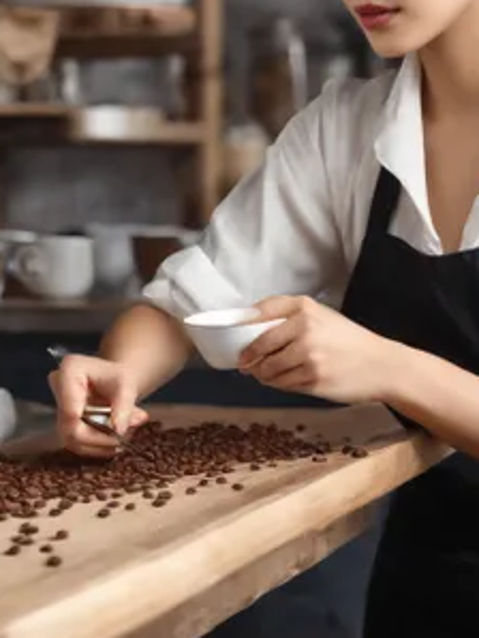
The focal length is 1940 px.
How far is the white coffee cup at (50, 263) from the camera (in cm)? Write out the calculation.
Edges: (7, 268), (94, 268)
Physical size: about 16.6 cm
Apparent size = 94 - 7 = 87 px
Distance from the camera = focal length * physical size / apparent size = 1940 * 16.6 / 87 = 370.2 cm
